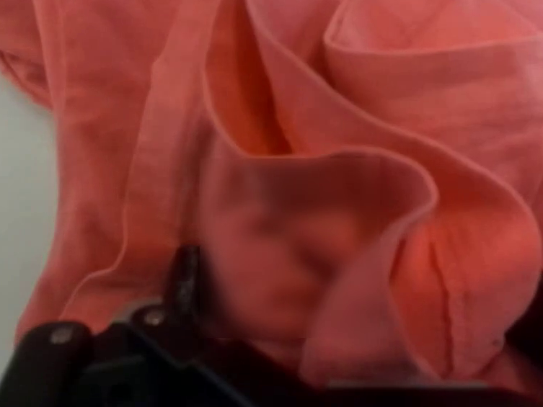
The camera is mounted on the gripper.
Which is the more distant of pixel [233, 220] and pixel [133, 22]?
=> Pixel [133, 22] is the farther one.
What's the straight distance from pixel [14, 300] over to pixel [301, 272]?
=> That's roughly 10.8 cm.
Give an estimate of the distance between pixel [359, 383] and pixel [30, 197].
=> Around 12.9 cm.
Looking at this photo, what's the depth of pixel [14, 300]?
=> Depth: 17.7 cm.
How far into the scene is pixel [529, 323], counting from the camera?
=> That's 13.9 cm.
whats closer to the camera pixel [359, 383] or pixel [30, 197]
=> Pixel [359, 383] is closer.
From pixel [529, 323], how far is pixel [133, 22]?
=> Close to 13.7 cm.
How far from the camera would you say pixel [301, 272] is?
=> I'd say 12.9 cm.
